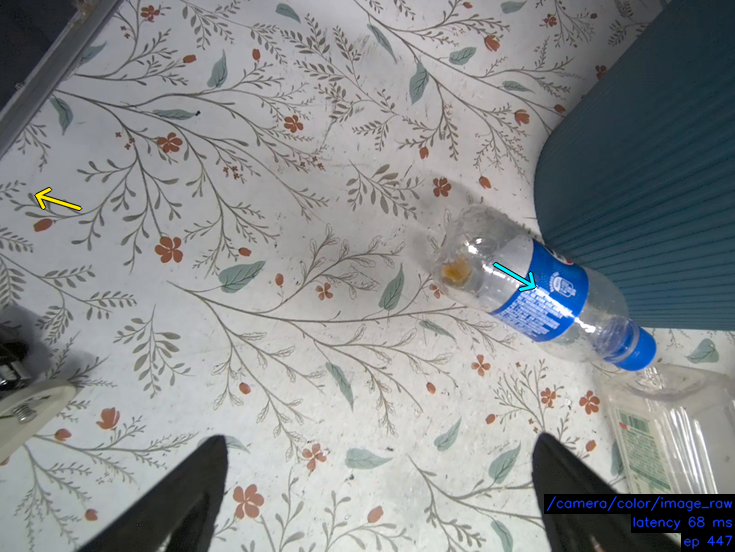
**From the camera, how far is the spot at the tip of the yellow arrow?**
around 21.7 cm

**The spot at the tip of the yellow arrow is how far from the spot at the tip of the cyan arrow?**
around 33.1 cm

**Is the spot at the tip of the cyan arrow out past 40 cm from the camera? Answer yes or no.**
no

